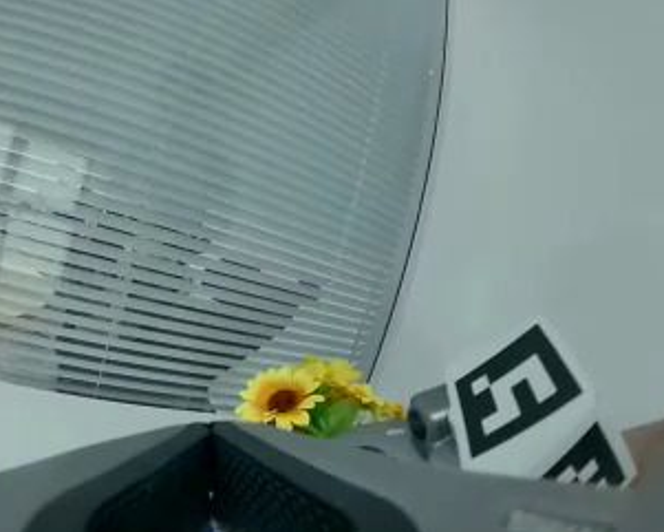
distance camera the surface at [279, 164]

0.526 metres or so.

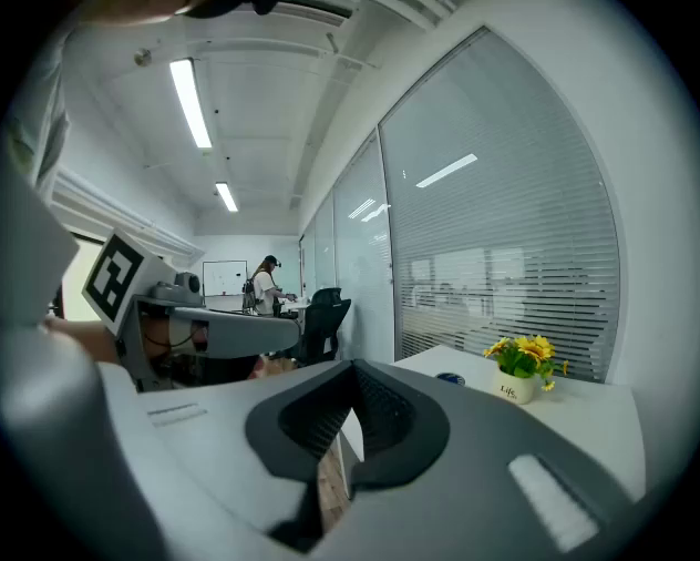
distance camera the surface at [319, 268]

2.965 metres or so.

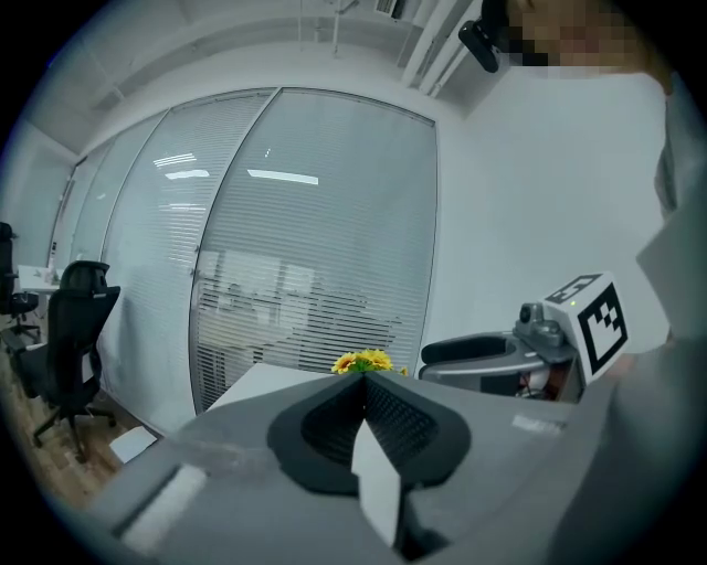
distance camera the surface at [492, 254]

0.572 metres or so.

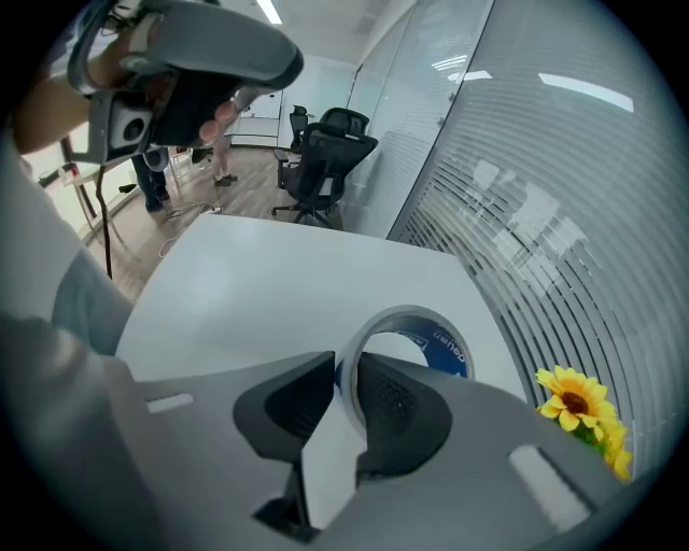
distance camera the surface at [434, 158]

0.484 metres or so.

